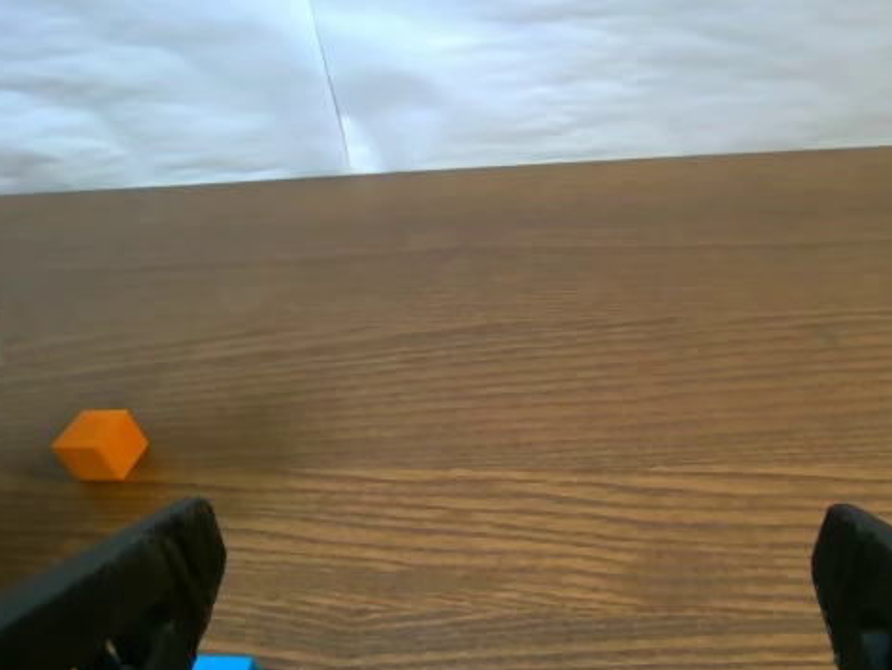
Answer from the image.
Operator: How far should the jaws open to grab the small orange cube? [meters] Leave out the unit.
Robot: 0.04
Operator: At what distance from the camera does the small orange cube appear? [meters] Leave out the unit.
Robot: 0.31
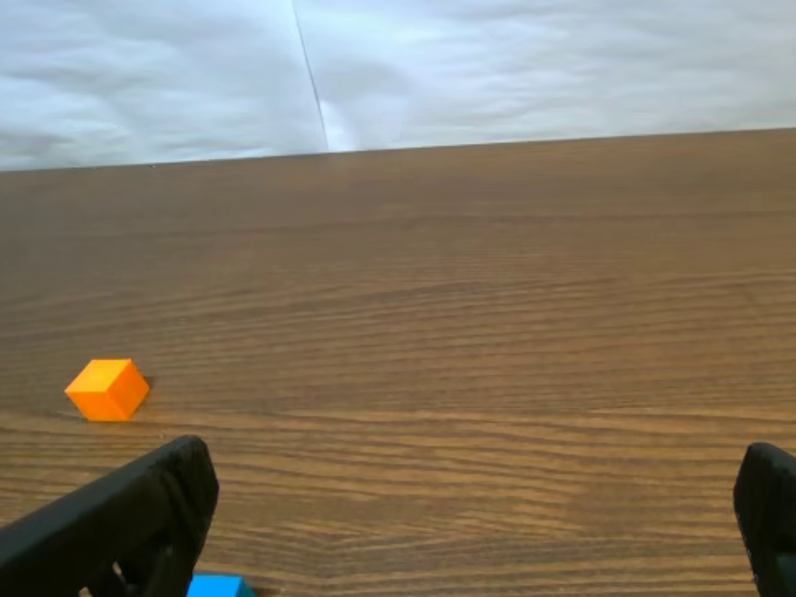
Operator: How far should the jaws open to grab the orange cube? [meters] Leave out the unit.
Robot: 0.04
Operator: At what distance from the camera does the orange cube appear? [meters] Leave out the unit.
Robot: 0.31
